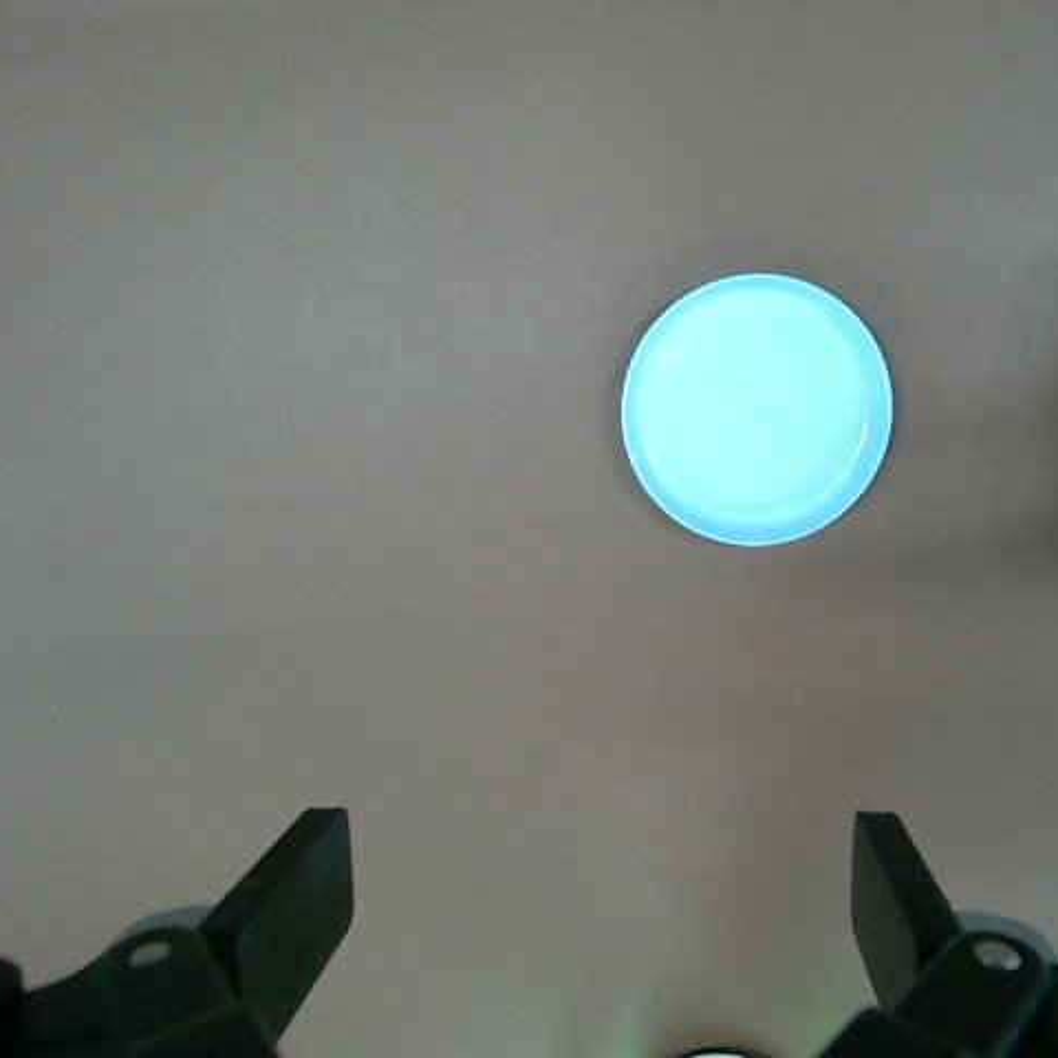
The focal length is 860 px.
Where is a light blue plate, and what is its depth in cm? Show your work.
Pixel: (759, 391)
Edge pixels: (622, 411), (891, 411)
Apparent size = 891 - 622 = 269 px
True size ≈ 18.6 cm
Distance = focal length · true size / apparent size = 860 · 18.6 / 269 = 59.5 cm
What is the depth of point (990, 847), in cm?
66.3
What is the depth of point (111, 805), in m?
0.702
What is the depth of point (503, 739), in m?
0.669
